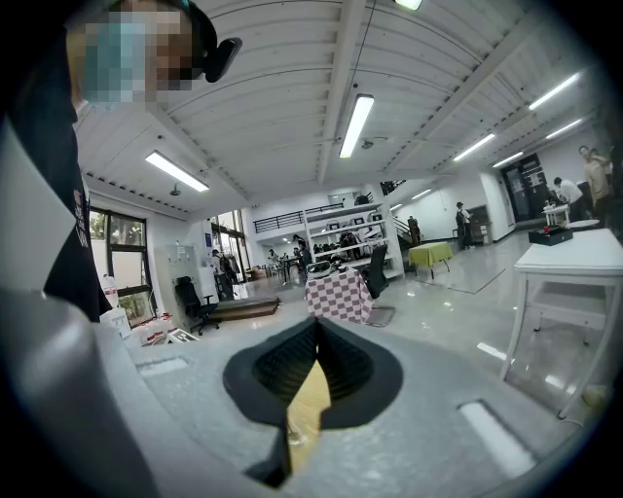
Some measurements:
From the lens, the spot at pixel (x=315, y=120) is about 182.3 centimeters away.
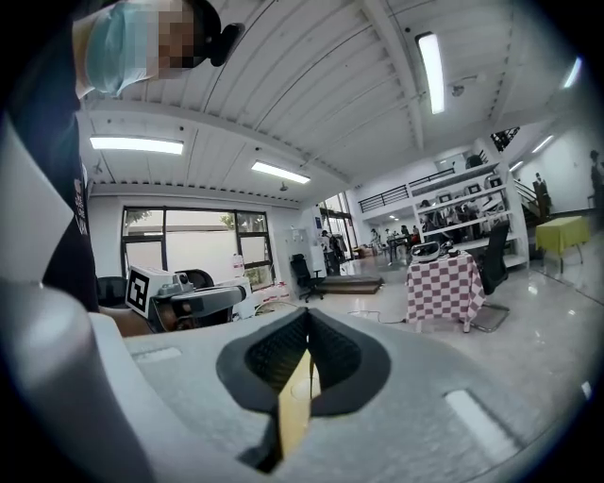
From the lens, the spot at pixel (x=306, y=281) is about 383.2 centimeters away.
